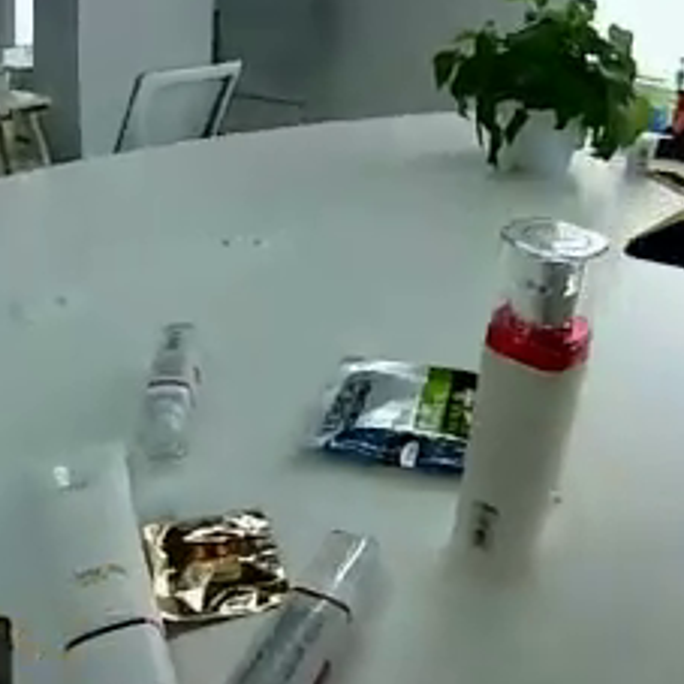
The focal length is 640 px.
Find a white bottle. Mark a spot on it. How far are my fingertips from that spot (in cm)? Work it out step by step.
Where the fingertips would meet: pixel (371, 567), depth ≈ 12.4 cm
White bottle: pixel (522, 429), depth ≈ 25.4 cm
Ahead = object depth - fingertip depth = 25.4 - 12.4 = 13.0 cm
Right of the fingertips ≈ 5.9 cm
Down from the fingertips ≈ -0.6 cm
Total distance = sqrt(ahead^2 + right^2 + down^2) = sqrt(13.0^2 + 5.9^2 + (-0.6)^2) = 14.3 cm
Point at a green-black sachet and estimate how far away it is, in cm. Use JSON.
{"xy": [402, 411], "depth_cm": 40.6}
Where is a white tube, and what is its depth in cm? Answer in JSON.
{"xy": [103, 595], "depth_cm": 22.8}
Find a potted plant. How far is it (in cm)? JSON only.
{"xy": [546, 67], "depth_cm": 95.4}
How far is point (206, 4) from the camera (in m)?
2.77
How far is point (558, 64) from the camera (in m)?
0.95
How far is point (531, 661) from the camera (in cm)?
24.6
